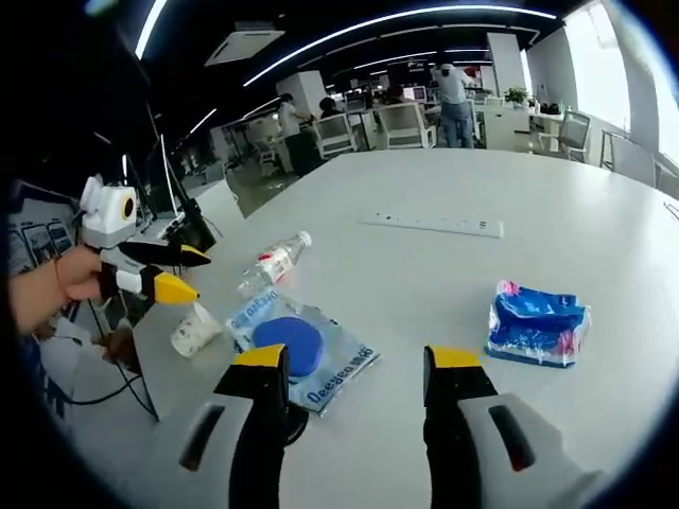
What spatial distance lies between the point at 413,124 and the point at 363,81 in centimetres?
152.7

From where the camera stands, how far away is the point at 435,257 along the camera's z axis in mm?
341

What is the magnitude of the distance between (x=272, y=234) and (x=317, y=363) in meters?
0.402

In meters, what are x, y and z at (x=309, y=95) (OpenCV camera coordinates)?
(-1.015, -3.659, 4.466)

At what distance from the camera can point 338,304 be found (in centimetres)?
31.6

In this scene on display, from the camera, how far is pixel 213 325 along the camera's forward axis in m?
0.300

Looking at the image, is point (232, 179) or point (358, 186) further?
point (232, 179)

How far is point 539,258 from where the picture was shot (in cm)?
26.7

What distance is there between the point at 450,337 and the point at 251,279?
31.0 cm

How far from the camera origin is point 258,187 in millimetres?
3974

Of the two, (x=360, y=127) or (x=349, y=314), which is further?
(x=360, y=127)

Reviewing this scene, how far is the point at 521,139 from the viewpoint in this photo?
2.070m

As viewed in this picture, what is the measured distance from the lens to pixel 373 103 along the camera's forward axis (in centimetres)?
288.7

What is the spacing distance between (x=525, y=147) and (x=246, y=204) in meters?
4.279

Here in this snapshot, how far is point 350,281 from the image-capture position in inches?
13.69

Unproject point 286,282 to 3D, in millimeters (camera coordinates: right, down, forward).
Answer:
(-114, 63, 384)

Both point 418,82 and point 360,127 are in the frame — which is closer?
point 418,82

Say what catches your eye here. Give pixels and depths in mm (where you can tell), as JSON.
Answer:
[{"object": "cup", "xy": [194, 331], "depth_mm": 269}, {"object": "table", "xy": [594, 202]}, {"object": "bottle", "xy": [274, 263], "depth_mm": 369}, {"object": "power strip", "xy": [435, 224], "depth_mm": 412}, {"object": "tissue pack", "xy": [536, 323], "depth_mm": 176}, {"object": "pouch", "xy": [299, 345], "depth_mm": 245}]
